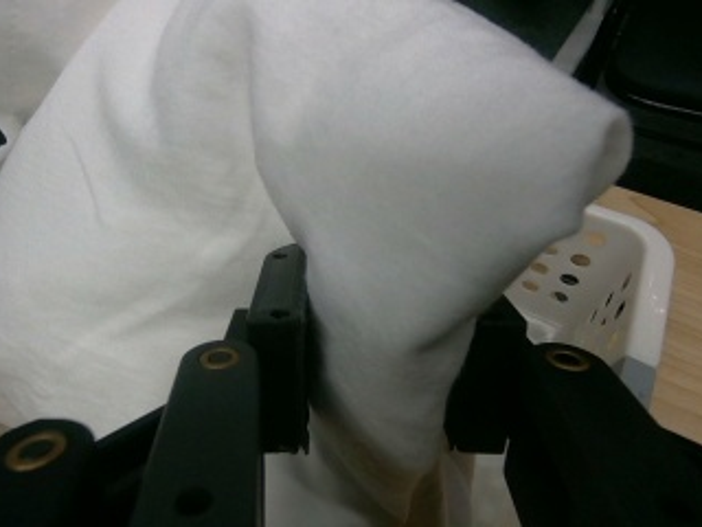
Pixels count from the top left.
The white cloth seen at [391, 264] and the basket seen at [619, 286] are 17.8 cm apart.
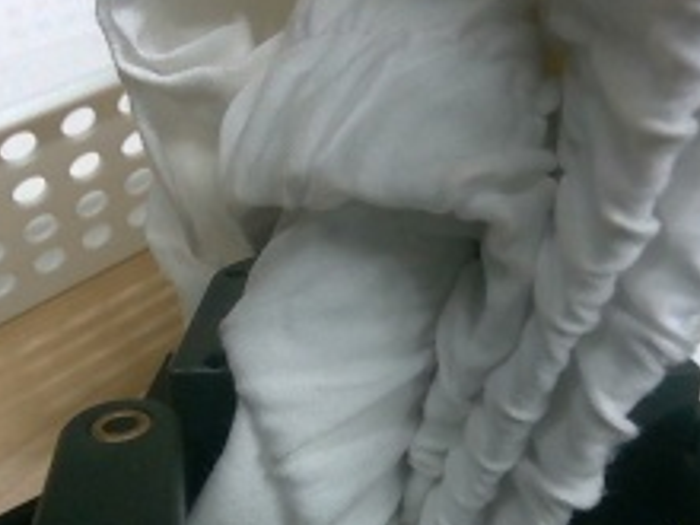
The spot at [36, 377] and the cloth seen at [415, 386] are 15.4 cm apart.
